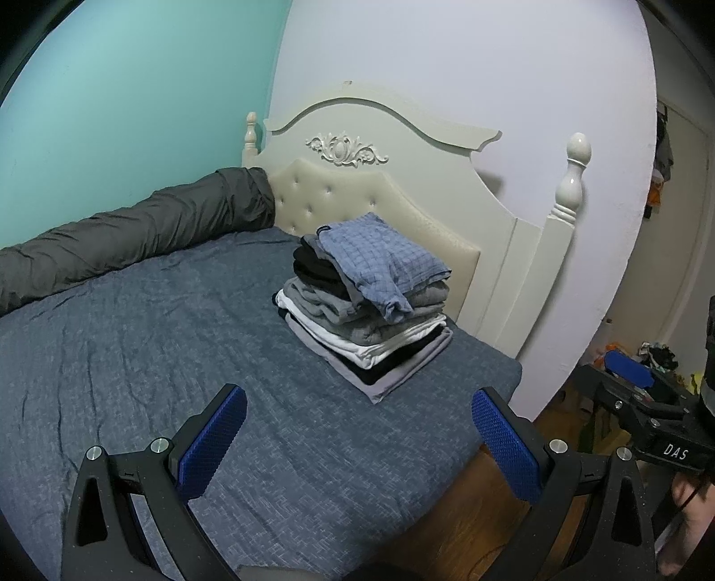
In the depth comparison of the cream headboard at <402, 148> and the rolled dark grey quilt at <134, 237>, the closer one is the cream headboard.
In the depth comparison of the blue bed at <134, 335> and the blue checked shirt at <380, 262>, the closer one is the blue checked shirt.
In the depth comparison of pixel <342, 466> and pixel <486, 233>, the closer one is pixel <342, 466>.
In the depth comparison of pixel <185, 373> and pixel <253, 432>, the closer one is pixel <253, 432>.
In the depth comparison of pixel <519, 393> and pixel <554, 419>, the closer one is pixel <519, 393>.
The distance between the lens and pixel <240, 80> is 0.95 meters.
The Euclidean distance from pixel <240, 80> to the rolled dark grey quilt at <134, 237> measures 0.93 meters.
